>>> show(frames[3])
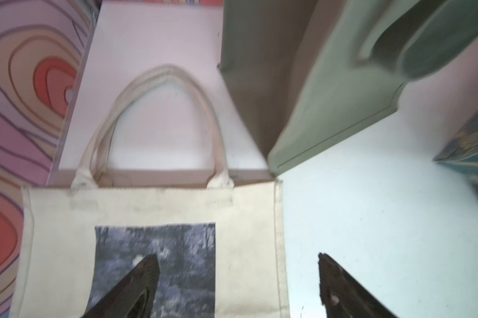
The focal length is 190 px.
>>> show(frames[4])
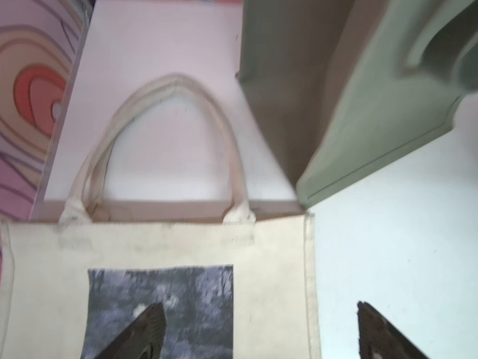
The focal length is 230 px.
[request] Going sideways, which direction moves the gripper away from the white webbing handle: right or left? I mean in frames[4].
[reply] Right.
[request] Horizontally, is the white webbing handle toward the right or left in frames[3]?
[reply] Left.
